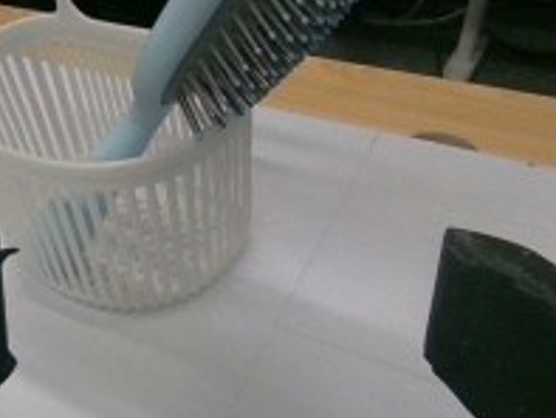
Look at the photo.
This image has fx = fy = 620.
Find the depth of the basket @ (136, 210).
22.3 cm.
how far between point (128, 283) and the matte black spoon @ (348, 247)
Not in the image.
